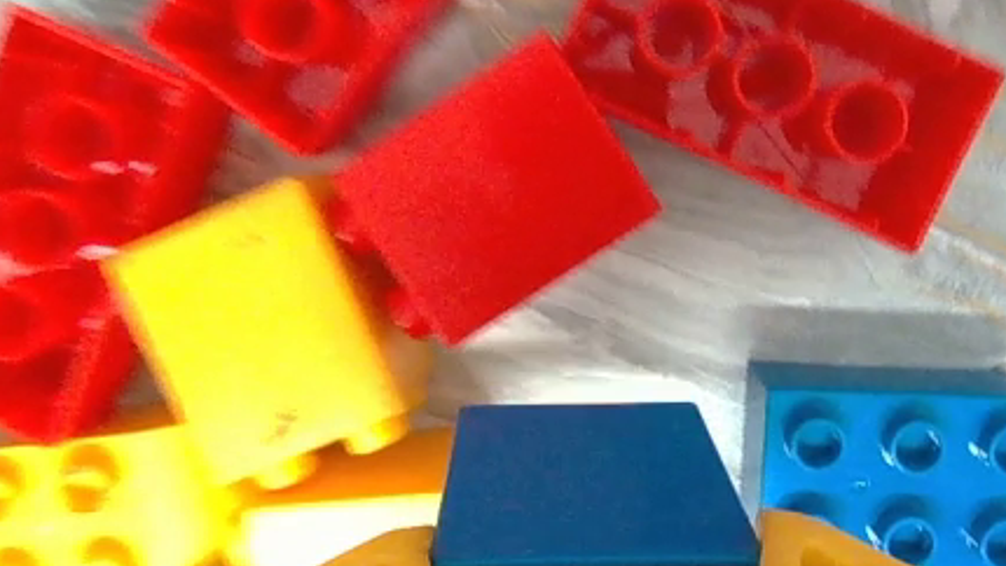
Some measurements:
Q1. With sorted(objs, key=lambda o: o.x), would the yellow brick at (263, 326) appear before or after a detection at the image's centre column?
A1. before

Q2. To set a cup down right next to the loose blue brick at (899, 466), which side of the image should it go on, left or right?
A2. right

Q3. With x set to the yellow brick at (263, 326)'s center column, would img[:, x:] contain the loose blue brick at (899, 466)'s center?
A3. yes

